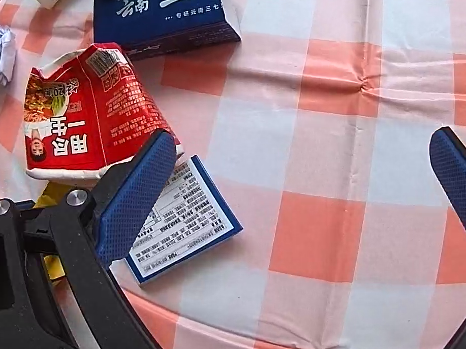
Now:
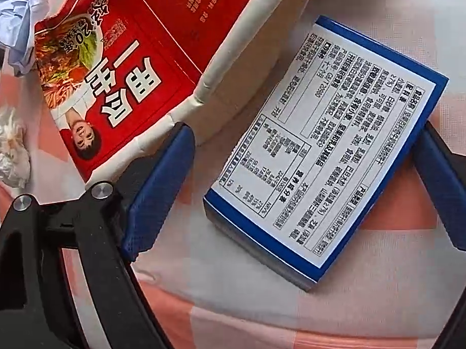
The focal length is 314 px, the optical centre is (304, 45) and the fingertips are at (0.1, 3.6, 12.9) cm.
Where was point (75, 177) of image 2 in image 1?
[16, 165]
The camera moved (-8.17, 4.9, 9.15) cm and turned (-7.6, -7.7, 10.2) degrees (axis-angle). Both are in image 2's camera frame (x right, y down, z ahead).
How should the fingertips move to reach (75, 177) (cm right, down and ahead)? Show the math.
Match in image 1: (16, 165)
Lens distortion: too large to triangulate
Depth by eye ≈ 15.3 cm
Right of the camera ≈ -15.2 cm
Down from the camera ≈ 8.8 cm
Offset = (right, down, depth) − fingertips = (-15.2, 8.8, 15.3) − (0.1, 3.6, 12.9) = (-15.3, 5.2, 2.4) cm
Between the fingers? no
